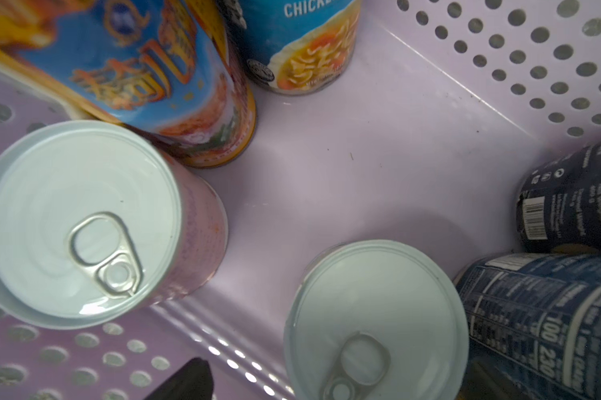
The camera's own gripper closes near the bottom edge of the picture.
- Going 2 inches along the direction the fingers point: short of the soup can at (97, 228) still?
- no
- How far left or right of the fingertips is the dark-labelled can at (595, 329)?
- Should be 8.0 centimetres right.
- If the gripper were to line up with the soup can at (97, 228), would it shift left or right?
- Left.
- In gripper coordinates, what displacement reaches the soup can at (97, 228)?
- Move 9.4 centimetres left, 3.9 centimetres up and 3.0 centimetres forward.
